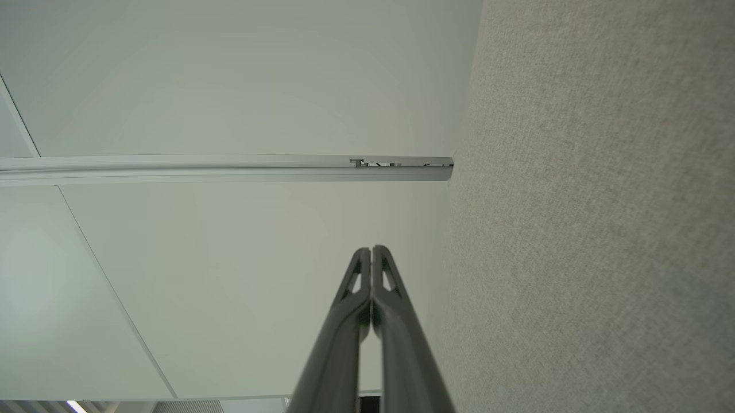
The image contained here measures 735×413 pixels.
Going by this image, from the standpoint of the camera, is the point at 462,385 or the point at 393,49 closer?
the point at 462,385

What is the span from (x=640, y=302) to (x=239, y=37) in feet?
2.10

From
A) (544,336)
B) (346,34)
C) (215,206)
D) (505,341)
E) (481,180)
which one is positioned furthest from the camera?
(215,206)

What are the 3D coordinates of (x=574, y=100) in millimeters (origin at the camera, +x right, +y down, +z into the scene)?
(132, -83, 177)

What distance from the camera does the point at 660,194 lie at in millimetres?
121

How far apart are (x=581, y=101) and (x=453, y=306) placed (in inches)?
11.44

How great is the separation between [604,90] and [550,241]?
0.10 m

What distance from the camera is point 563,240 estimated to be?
0.18 metres

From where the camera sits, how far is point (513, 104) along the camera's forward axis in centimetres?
25.3

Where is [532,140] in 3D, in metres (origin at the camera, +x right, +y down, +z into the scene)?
(0.130, -0.071, 0.222)

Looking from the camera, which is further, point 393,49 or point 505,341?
point 393,49

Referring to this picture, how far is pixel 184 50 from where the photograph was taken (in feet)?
1.63

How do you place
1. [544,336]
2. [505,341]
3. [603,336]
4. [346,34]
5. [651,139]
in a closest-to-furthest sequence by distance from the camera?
[651,139] → [603,336] → [544,336] → [505,341] → [346,34]

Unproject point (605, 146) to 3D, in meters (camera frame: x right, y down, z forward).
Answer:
(0.131, -0.046, 0.152)

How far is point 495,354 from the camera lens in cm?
26.3

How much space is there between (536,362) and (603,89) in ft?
0.60

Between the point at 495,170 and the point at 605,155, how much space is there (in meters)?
0.14

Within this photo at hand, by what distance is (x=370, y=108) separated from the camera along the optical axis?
1.886ft

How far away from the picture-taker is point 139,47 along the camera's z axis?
48.7 cm

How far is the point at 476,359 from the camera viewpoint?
30.5 centimetres

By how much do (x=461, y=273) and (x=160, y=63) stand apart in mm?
633

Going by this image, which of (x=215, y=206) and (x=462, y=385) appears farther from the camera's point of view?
(x=215, y=206)

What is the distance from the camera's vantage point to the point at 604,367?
5.73 inches
